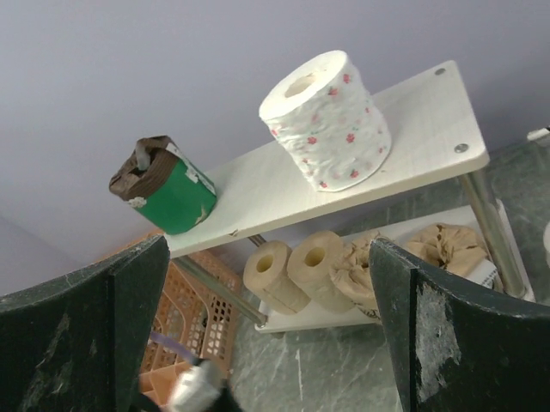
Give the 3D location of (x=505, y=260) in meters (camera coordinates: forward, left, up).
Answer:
(0.410, -0.275, -0.070)

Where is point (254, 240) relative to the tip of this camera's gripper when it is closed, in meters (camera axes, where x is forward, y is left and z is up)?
(0.614, 0.057, -0.067)

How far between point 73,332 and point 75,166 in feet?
2.605

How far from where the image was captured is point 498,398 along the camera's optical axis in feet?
0.231

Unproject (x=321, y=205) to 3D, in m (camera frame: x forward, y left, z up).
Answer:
(0.390, -0.046, -0.002)

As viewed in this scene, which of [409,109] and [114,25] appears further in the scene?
[114,25]

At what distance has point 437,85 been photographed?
411mm

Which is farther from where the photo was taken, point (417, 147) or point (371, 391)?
point (371, 391)

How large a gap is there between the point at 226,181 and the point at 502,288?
45.2 centimetres

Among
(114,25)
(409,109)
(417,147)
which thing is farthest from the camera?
(114,25)

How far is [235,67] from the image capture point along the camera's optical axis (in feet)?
2.030

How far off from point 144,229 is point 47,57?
434mm

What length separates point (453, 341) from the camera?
8.2 cm

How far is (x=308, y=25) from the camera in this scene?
0.574 metres

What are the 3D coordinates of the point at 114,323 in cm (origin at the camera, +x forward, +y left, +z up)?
(9.8, 4.9, -3.5)

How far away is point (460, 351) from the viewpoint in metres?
0.079

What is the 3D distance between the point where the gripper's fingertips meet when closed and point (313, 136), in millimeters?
210

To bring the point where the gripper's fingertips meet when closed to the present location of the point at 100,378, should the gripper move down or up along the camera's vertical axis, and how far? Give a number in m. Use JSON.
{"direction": "down", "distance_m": 0.031}

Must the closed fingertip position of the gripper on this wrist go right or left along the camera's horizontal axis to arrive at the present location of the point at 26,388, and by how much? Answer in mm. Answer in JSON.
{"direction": "left", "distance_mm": 48}

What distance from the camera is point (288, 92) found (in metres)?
0.368

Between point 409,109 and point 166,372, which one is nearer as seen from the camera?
point 409,109

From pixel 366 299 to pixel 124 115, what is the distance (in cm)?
57.2

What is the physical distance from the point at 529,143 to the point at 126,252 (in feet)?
2.716

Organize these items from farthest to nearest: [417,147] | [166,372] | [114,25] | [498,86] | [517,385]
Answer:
[166,372] > [498,86] > [114,25] > [417,147] > [517,385]

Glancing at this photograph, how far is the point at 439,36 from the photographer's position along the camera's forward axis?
0.586 m

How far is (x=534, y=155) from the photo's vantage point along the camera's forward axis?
67.3 cm

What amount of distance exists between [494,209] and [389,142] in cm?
13.4
